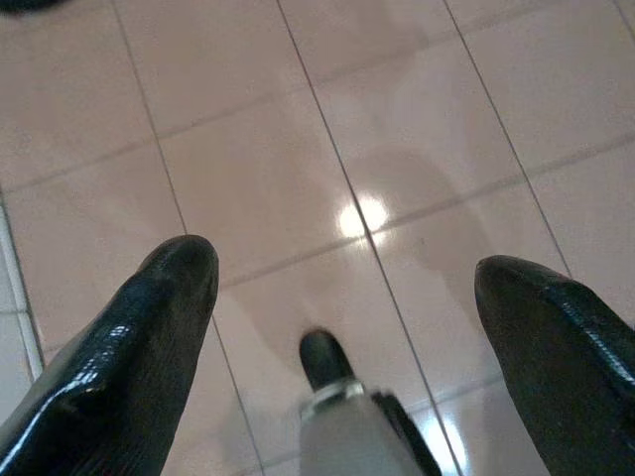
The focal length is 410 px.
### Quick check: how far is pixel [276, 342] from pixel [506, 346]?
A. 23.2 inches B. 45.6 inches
A

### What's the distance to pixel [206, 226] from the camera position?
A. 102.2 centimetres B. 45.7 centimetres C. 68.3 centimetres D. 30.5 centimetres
C

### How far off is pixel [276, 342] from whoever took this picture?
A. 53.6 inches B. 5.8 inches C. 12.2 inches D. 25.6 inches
D

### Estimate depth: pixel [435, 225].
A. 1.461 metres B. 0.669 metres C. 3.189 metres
B

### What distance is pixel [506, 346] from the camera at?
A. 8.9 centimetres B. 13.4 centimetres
A

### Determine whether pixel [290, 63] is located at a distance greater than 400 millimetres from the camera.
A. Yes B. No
A

